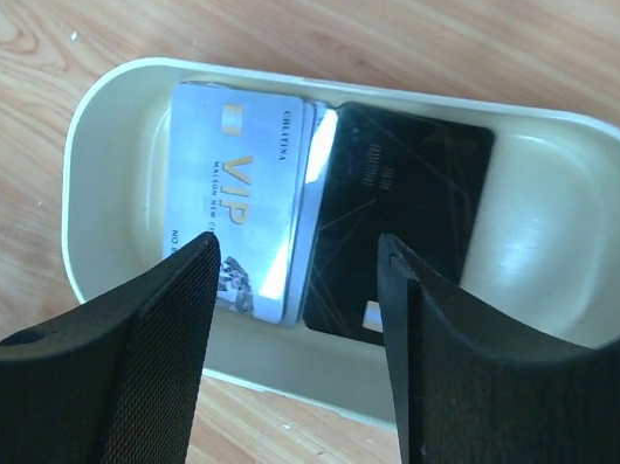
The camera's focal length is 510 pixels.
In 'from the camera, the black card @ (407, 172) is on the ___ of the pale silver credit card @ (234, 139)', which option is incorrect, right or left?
Left
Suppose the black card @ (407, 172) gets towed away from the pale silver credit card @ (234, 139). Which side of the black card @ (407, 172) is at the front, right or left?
Right
